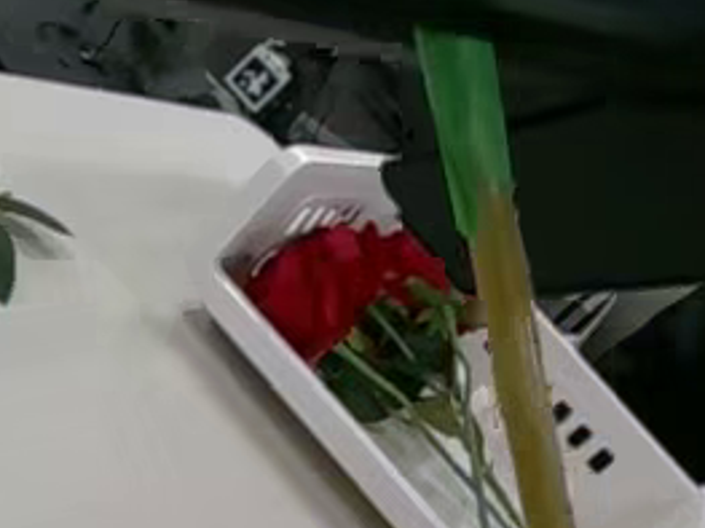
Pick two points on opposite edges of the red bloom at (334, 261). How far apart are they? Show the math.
Real size ≈ 6.2 cm
Edge pixels: (317, 230), (363, 312)
Apparent size = √((363 − 317)² + (312 − 230)²) = 94 px
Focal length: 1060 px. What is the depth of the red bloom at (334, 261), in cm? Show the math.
Depth = focal length × real size / apparent size = 1060 × 6.2 / 94 = 69.9 cm
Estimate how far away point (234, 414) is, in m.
0.61
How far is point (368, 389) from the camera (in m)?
0.69
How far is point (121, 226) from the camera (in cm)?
67.2
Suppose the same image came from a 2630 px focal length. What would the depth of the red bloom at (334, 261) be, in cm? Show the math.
Depth = focal length × real size / apparent size = 2630 × 6.2 / 94 = 173.5 cm
